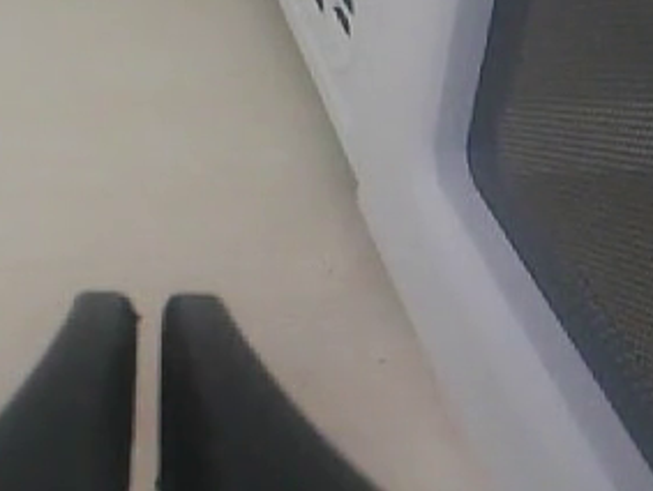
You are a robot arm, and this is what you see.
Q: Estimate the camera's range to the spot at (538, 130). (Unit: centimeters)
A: Around 31.0 cm.
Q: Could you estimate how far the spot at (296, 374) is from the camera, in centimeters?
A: 38.5 cm from the camera.
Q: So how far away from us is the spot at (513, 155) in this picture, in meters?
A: I'd say 0.326 m.
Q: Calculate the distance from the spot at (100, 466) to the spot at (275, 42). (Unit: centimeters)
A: It's about 49.3 cm.
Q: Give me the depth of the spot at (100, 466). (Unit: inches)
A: 3.2 in or so.
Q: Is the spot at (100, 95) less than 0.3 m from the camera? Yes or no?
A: No
